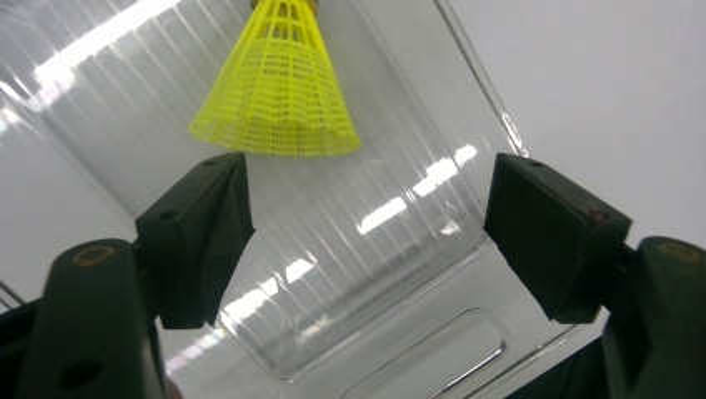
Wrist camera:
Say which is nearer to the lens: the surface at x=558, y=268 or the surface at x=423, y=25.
surface at x=558, y=268

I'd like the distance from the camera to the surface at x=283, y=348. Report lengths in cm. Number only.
17.5

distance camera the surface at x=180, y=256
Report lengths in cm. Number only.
7.5

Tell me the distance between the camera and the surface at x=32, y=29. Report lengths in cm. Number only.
16.2

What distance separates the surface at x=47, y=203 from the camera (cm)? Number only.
16.0

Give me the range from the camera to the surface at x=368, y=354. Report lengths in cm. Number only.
18.6

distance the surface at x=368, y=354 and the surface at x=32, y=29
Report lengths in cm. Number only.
22.0

